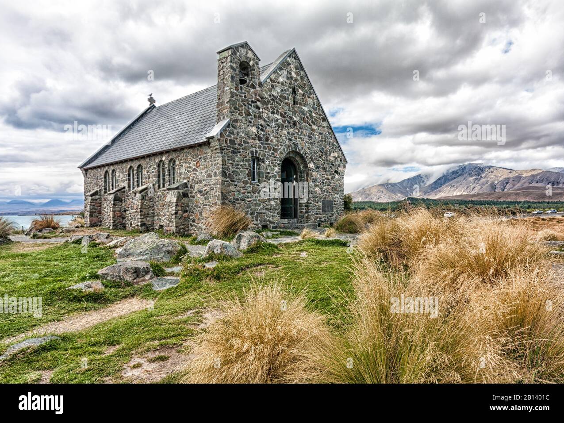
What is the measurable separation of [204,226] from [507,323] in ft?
40.1

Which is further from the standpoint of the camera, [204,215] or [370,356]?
[204,215]

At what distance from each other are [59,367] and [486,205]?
8382 millimetres

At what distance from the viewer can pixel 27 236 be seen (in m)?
16.7

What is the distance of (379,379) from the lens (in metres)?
2.35

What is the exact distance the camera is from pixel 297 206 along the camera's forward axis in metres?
17.3

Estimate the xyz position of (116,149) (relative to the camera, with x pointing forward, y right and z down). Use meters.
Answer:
(22.66, -12.56, -4.72)

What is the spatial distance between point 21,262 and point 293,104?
13360 mm

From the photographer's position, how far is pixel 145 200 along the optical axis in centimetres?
1660

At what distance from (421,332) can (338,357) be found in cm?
73

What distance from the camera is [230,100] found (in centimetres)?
1321

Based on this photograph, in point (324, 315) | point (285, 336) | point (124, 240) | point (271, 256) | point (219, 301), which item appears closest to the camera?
point (285, 336)

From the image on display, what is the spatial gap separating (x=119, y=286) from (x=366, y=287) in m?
5.13

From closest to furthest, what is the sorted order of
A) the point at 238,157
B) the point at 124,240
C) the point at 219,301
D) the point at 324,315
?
the point at 324,315, the point at 219,301, the point at 124,240, the point at 238,157

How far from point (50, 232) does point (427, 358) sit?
67.9ft

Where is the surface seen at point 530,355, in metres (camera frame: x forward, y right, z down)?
(2.81, 2.36, 1.37)

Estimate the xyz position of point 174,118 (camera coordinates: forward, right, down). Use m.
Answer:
(19.58, -7.03, -6.09)

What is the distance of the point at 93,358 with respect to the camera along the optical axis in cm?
321

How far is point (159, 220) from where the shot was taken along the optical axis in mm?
16655

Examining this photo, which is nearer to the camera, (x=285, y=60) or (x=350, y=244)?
(x=350, y=244)

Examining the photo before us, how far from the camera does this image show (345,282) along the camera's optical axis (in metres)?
5.58

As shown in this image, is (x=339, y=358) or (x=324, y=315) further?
(x=324, y=315)
